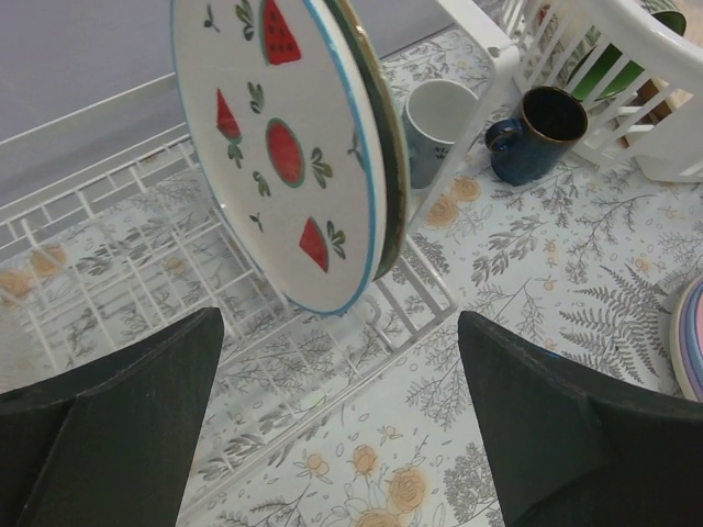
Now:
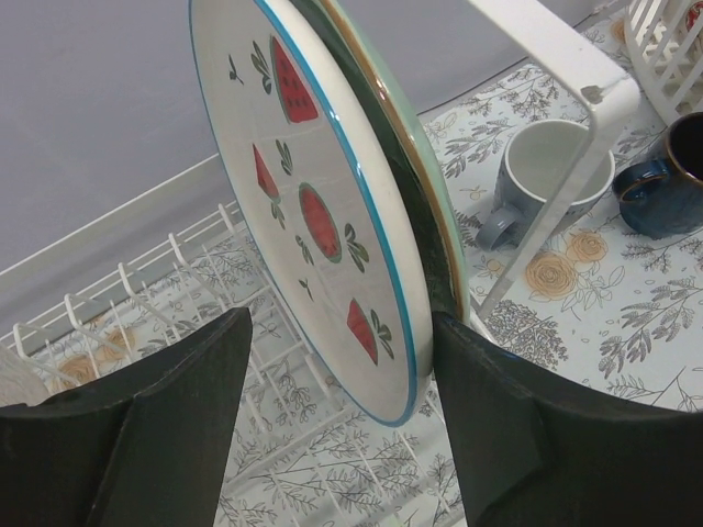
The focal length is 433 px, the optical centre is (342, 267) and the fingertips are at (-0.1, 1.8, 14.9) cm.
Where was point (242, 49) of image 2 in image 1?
out of view
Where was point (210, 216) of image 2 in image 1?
[146, 151]
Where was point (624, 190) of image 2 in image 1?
[492, 141]
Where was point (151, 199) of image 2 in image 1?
[86, 116]
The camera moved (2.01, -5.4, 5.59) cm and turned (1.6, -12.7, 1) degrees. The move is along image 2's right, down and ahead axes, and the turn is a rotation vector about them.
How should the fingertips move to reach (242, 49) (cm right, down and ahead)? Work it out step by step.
Match in image 1: out of view, so can't triangulate
Depth by eye: about 15.6 cm
Right of the camera = (x - centre x) * depth / focal length = (242 - 342) * 15.6 / 433 = -3.6 cm
Down from the camera = (y - centre y) * depth / focal length = (49 - 267) * 15.6 / 433 = -7.9 cm
Offset = (right, down, depth) - fingertips = (-3.6, -7.9, 15.6) - (-0.1, 1.8, 14.9) = (-3.5, -9.7, 0.7) cm
If I closed now, would that point be between the fingertips? no
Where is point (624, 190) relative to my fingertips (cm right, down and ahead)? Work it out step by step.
Match in image 1: (492, 141)
Lens distortion: small
With the camera's turn undone = (492, 141) rotated by (-1.6, 12.7, -1) degrees = (606, 137)
Parallax in y = 137 - 190 = -53 px
Pixels from centre = 137 - 267 = -130 px
Depth = (focal length * move down - pixels from centre * move ahead) / parallax = (433 * (-5.4) - (-130) * 5.59) / (-53) = (-2338.2 - (-726.7)) / (-53) = -1611.5 / (-53) = 30.4 cm
Right of the camera: about 20.1 cm
Down from the camera: about -5.5 cm
Offset = (right, down, depth) - fingertips = (20.1, -5.5, 30.4) - (-0.1, 1.8, 14.9) = (20.2, -7.3, 15.5) cm
If I closed now, would that point be between the fingertips? no
